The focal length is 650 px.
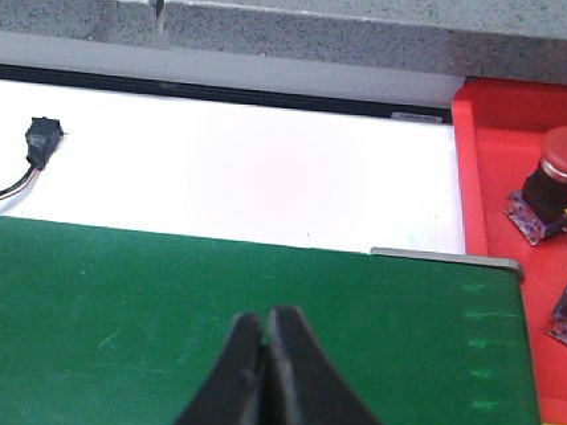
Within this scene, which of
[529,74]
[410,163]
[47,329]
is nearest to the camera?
[47,329]

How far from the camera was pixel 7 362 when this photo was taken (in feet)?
0.986

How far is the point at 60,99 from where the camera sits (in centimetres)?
50.0

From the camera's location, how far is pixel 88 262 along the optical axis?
1.092 ft

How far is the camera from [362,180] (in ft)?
1.525

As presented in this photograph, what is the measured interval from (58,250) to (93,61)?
21.6 cm

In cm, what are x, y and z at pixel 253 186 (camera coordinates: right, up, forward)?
(-2.1, 1.9, 45.8)

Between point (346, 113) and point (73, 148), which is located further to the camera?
point (346, 113)

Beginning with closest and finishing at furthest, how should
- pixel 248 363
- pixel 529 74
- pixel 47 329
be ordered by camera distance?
pixel 248 363 < pixel 47 329 < pixel 529 74

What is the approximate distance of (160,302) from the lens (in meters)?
0.322

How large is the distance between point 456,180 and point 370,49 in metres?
0.112

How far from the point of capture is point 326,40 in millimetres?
439

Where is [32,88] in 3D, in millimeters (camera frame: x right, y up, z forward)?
(-198, 98, 507)

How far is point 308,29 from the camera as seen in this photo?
1.424ft

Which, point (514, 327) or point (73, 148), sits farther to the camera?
point (73, 148)

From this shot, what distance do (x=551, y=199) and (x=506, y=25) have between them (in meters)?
0.116

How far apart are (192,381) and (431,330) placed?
0.116 meters

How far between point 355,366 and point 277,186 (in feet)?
0.590

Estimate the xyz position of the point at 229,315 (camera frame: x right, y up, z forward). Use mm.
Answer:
(-26, -50, 320)

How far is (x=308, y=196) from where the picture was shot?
45.5cm

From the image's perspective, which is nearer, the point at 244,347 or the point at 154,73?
the point at 244,347

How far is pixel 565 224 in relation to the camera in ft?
1.371

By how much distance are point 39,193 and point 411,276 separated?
0.856ft
